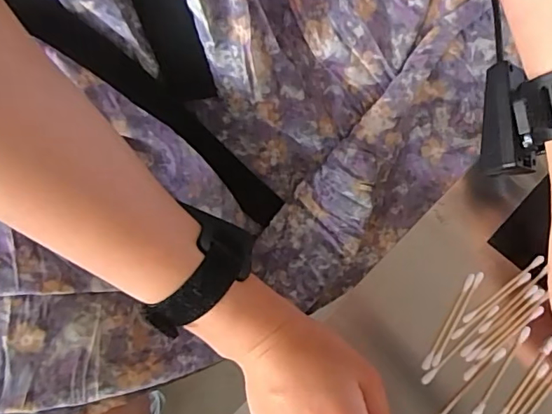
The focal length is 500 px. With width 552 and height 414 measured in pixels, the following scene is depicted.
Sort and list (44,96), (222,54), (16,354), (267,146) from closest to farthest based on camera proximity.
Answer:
(44,96)
(16,354)
(222,54)
(267,146)

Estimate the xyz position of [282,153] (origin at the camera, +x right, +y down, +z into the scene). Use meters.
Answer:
(0.008, -0.047, 0.447)

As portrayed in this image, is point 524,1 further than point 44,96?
Yes

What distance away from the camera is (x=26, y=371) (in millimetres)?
325

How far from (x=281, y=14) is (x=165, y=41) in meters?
0.084

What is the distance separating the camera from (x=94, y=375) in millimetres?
333

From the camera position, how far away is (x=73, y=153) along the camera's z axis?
235 millimetres

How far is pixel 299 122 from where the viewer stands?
1.342 ft

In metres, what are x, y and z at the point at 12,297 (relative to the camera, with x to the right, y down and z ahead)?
(-0.157, 0.056, 0.329)

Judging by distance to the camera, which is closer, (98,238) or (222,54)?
(98,238)

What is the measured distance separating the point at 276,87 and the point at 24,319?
22.8cm

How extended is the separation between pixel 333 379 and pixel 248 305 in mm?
63

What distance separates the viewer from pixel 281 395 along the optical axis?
282 mm

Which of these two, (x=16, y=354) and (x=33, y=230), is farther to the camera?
(x=16, y=354)

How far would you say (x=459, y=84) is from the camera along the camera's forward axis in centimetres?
37.9

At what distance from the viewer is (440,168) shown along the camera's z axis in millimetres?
435

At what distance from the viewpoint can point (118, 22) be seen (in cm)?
33.1

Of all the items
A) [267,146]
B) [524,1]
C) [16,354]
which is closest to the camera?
[524,1]

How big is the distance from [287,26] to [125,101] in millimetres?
129

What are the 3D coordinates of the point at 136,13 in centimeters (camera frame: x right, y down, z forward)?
(-8.6, -12.2, 34.3)

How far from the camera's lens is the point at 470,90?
1.240ft

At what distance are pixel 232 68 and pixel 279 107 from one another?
5.1 centimetres

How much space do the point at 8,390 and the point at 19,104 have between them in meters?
0.189
